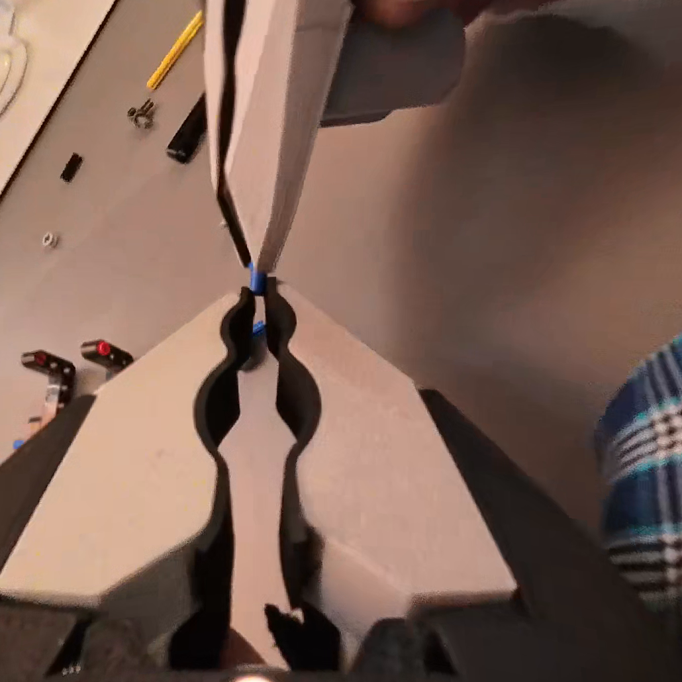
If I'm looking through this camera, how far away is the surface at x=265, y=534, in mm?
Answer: 172
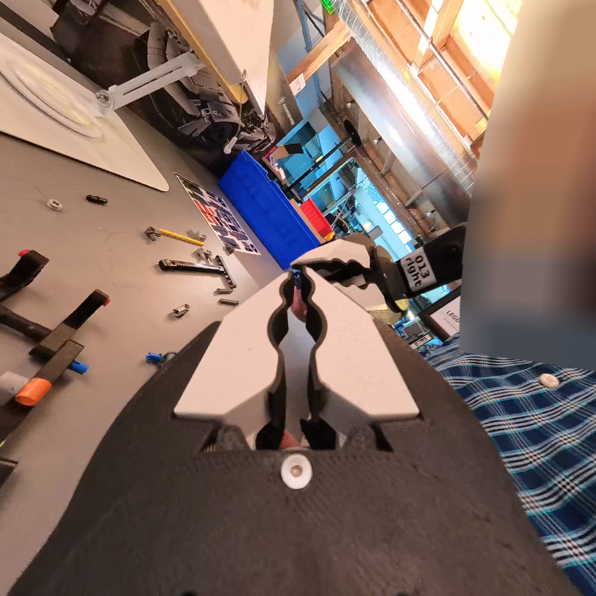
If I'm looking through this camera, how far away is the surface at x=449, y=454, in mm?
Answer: 55
